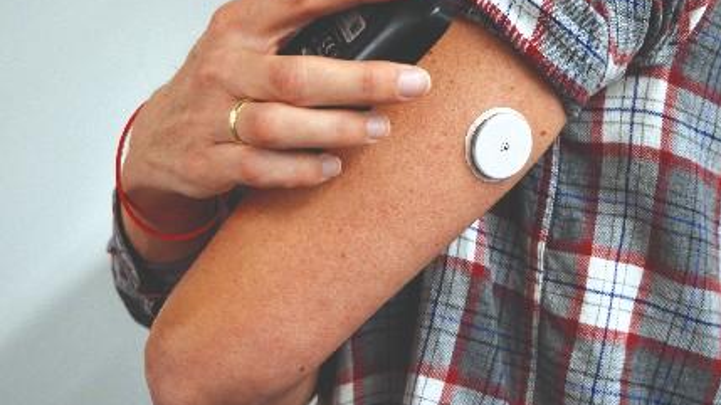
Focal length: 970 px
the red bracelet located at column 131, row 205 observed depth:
21.3 inches
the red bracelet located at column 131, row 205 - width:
2.5 inches
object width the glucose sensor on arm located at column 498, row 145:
1.3 inches
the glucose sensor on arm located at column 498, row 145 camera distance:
16.0 inches
